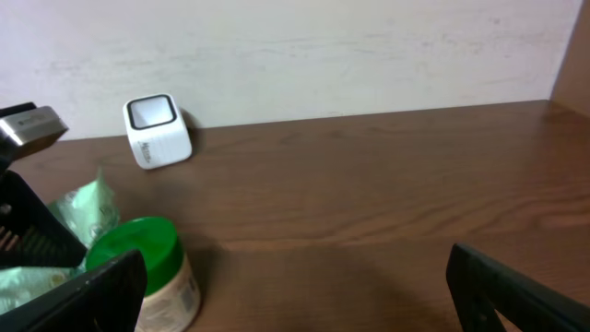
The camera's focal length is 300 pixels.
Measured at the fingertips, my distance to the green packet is 22 centimeters.
